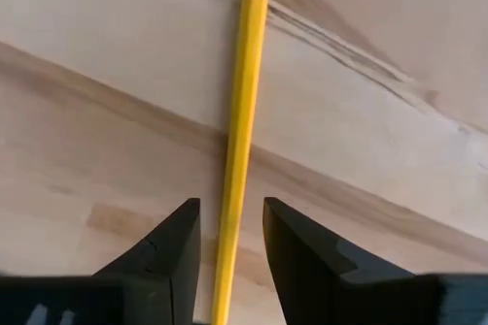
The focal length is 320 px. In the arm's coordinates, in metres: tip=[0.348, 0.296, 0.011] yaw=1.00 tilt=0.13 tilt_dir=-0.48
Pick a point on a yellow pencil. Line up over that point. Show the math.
Yellow pencil: pixel (236, 127)
Going straight down, the gripper lands at: (233, 191)
Gap right in the image ≈ 0.000 m
Gap up in the image ≈ 0.025 m
Image right, in the arm's axes = (cos(yaw), sin(yaw)) = (cos(1.00), sin(1.00)) = (0.540, 0.841)
Image up, in the arm's axes = (-sin(yaw), cos(yaw)) = (-0.841, 0.540)
Move = gap right * image right + gap up * image up = 0.000 * (0.540, 0.841) + 0.025 * (-0.841, 0.540) = (-0.021, 0.014) m
Goal = tip + move = (0.348, 0.296) + (-0.021, 0.014) = (0.327, 0.310) m
Length of the move = sqrt((-0.021)^2 + 0.014^2) = 0.025 m
Lined up already (within 0.02 m)? 0.025 >= 0.02, so no
